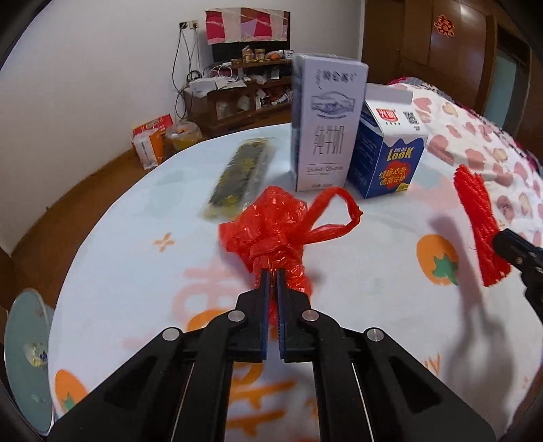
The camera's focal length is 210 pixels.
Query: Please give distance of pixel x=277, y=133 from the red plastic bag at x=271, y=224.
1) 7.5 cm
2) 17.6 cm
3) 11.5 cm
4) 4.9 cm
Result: 2) 17.6 cm
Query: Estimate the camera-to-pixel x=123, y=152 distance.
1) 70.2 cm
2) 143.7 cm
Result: 2) 143.7 cm
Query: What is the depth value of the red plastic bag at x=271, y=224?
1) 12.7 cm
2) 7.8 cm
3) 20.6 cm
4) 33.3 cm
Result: 1) 12.7 cm
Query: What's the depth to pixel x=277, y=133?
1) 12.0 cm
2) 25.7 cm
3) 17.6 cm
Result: 2) 25.7 cm
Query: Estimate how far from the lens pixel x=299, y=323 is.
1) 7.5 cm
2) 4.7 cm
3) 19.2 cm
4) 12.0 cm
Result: 1) 7.5 cm
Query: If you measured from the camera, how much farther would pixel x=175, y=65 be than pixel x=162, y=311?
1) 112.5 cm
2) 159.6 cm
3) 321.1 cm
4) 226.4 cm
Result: 1) 112.5 cm
